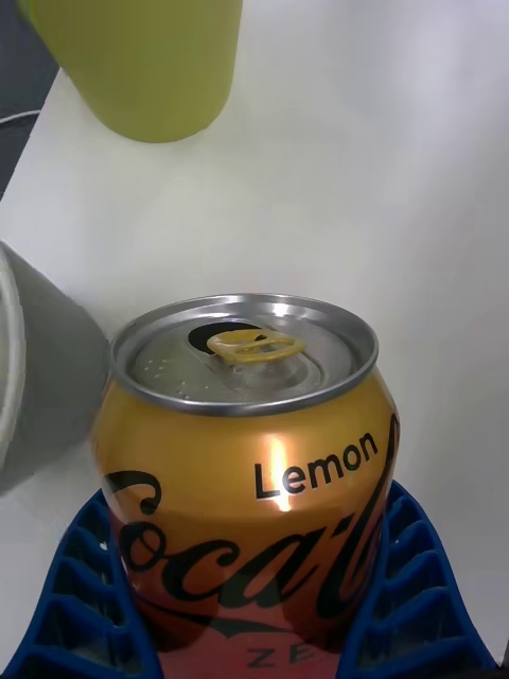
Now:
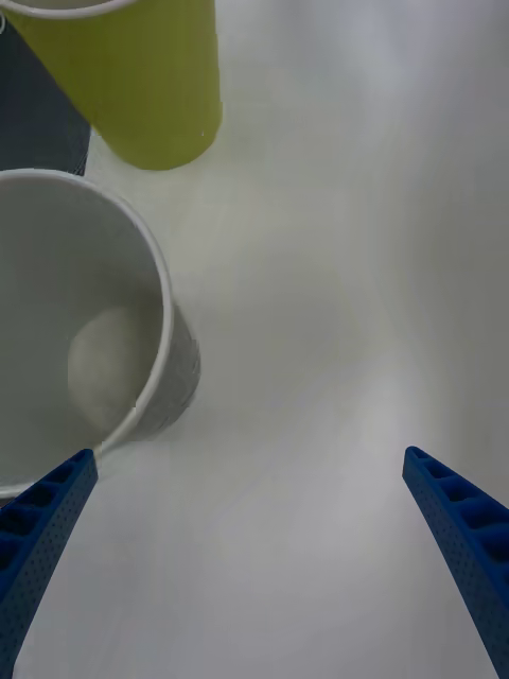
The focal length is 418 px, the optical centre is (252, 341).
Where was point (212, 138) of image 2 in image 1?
[209, 110]
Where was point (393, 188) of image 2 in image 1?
[400, 244]
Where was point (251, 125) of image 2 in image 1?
[261, 110]
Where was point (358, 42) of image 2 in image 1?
[419, 51]
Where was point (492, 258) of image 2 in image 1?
[479, 363]
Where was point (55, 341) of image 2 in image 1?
out of view
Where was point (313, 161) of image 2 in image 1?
[319, 180]
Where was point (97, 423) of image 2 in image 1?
out of view
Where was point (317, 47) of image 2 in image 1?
[370, 39]
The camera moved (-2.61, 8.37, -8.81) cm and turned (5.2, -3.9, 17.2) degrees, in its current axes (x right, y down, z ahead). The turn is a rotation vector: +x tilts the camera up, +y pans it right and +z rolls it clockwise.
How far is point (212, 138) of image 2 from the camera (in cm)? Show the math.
In image 1: (209, 110)
Lens distortion: small
Corrected for the turn = (209, 110) rotated by (-5.2, 3.9, -17.2) degrees = (181, 176)
Parallax in y = 176 − 138 = 38 px
Pixels from centre = 176 − 341 = -165 px
Depth = (focal length × move down − pixels from centre × move ahead) / parallax = (418 × 8.37 − (-165) × (-8.81)) / 38 = (3498.66 − 1453.65) / 38 = 2045.01 / 38 = 53.8 cm
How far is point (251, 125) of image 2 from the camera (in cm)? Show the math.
In image 1: (261, 110)
Lens distortion: small
Corrected for the turn = (261, 110) rotated by (-5.2, 3.9, -17.2) degrees = (228, 160)
Parallax in y = 160 − 125 = 35 px
Pixels from centre = 160 − 341 = -181 px
Depth = (focal length × move down − pixels from centre × move ahead) / parallax = (418 × 8.37 − (-181) × (-8.81)) / 35 = (3498.66 − 1594.61) / 35 = 1904.05 / 35 = 54.4 cm
